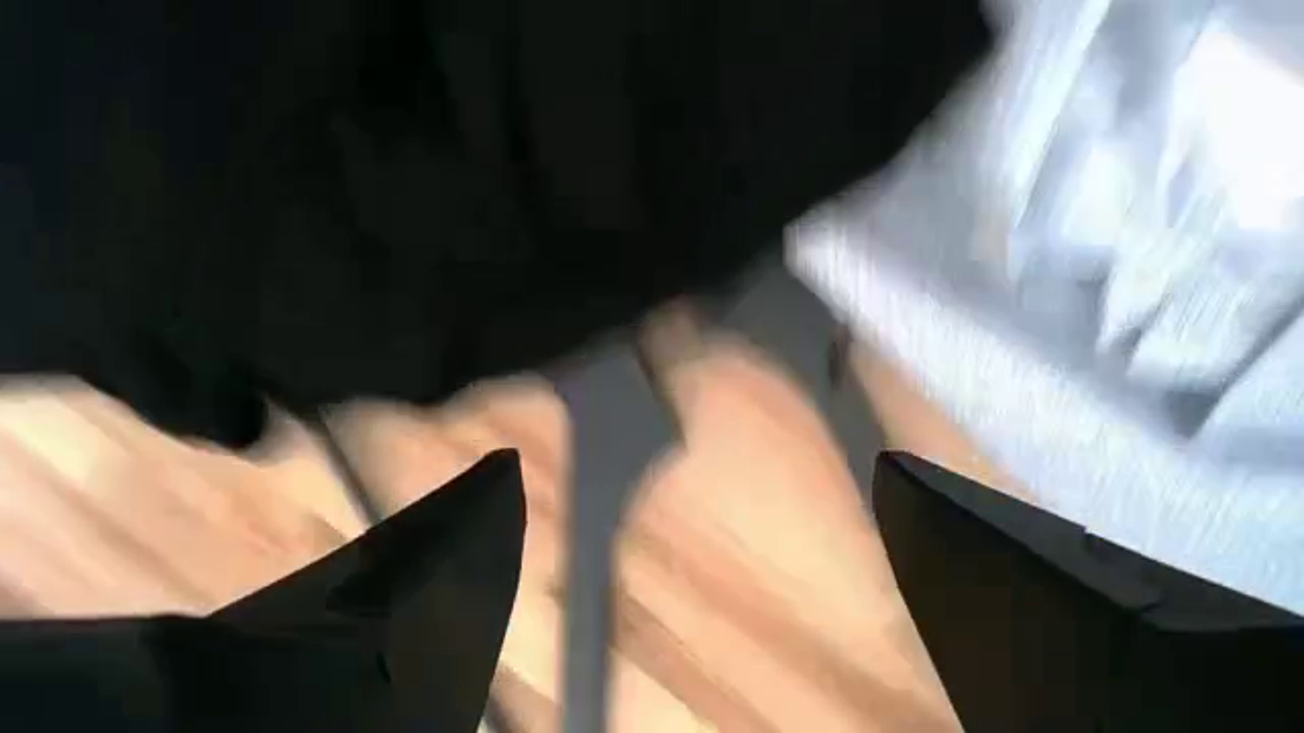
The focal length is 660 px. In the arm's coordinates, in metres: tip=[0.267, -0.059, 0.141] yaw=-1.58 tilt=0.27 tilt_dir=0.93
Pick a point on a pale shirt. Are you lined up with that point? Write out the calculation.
Pale shirt: at (1101, 265)
Spot straight below the gripper: (757, 348)
Gap right in the picture ≈ 0.095 m
Gap up in the picture ≈ 0.032 m
Picture right, in the arm's axes = (cos(yaw), sin(yaw)) = (cos(-1.58), sin(-1.58)) = (-0.009, -1.000)
Picture up, in the arm's axes = (-sin(yaw), cos(yaw)) = (1.000, -0.009)
Move = gap right · picture right + gap up · picture up = 0.095 · (-0.009, -1.000) + 0.032 · (1.000, -0.009) = (0.031, -0.095) m
Target = tip + move = (0.267, -0.059) + (0.031, -0.095) = (0.298, -0.154) m
Distance to move = √(0.031² + (-0.095)²) = 0.100 m
Lined up (within 0.02 m)? 0.100 ≥ 0.02, so no
